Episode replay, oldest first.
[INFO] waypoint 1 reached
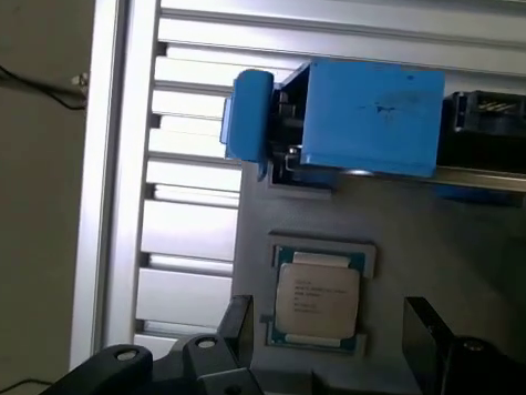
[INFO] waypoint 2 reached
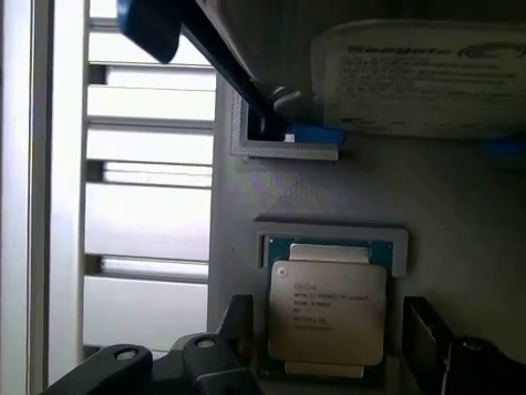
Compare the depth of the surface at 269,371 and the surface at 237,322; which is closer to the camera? The surface at 237,322.
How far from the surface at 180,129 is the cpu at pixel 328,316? ~92 mm.
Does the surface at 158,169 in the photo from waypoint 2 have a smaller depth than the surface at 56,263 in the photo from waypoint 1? Yes.
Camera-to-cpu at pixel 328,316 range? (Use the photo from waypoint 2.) ~153 mm.
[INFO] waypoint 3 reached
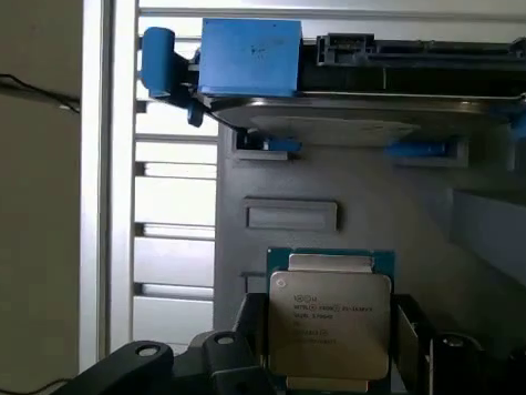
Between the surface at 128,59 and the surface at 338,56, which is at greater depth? The surface at 128,59.
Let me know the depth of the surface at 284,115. ~136 mm.
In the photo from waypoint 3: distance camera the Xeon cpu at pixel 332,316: ~135 mm.
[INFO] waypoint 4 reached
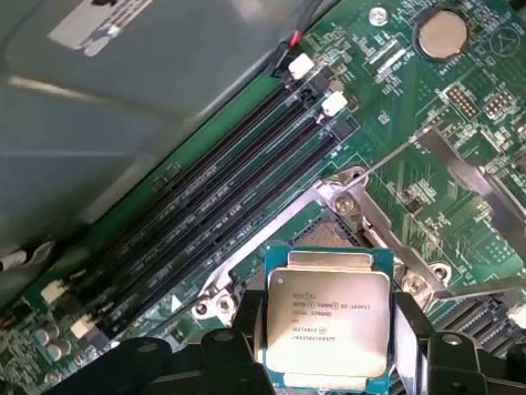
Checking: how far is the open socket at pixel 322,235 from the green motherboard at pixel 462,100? ~85 mm.
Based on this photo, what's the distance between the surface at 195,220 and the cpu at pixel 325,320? ~89 mm.
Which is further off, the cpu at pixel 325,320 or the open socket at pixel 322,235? The open socket.
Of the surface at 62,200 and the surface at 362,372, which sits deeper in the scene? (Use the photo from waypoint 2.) The surface at 62,200.
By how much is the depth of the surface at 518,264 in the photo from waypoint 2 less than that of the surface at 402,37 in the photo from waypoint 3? 95 mm.
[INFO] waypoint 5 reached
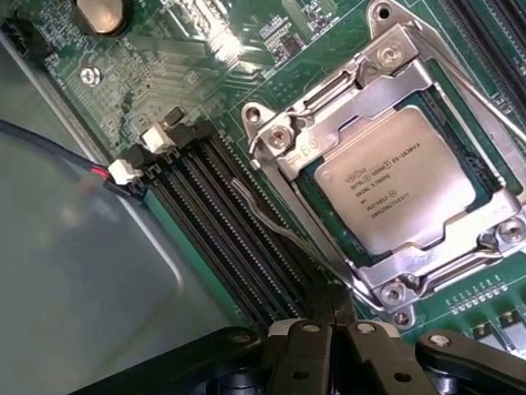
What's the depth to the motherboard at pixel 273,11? ~148 mm.
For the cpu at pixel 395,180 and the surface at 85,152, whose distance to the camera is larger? The surface at 85,152.
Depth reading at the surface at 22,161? ~157 mm.
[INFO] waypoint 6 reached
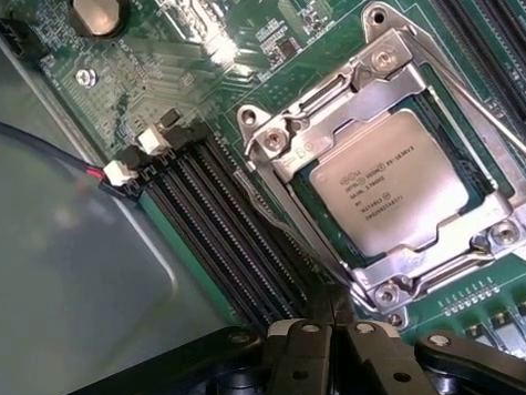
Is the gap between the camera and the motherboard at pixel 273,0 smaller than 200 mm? Yes.
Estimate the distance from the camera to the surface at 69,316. ~141 mm.
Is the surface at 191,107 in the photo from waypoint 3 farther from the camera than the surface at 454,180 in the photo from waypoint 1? Yes.
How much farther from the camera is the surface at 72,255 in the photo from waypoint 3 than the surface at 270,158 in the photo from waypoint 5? 1016 mm.
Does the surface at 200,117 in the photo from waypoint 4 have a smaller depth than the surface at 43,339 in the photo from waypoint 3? Yes.
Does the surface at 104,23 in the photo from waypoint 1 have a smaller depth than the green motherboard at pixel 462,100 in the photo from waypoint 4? No.
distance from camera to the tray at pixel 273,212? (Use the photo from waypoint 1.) ~233 mm.
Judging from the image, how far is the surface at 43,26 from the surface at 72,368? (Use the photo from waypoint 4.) ~194 mm.
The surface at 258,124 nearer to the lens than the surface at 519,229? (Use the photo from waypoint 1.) Yes.
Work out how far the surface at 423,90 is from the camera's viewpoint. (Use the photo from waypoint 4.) ~185 mm.
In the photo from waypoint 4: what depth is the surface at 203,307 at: ~211 mm.
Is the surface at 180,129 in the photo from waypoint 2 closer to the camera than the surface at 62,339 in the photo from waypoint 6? No.
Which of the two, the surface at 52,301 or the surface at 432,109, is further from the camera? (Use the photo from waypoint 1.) The surface at 52,301.
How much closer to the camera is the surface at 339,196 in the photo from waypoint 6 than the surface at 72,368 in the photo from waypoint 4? 74 mm.
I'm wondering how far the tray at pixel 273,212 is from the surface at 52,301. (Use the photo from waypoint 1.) ~1078 mm.
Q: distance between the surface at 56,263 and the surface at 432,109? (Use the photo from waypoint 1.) ~1193 mm.
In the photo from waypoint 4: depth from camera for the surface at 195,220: ~204 mm.
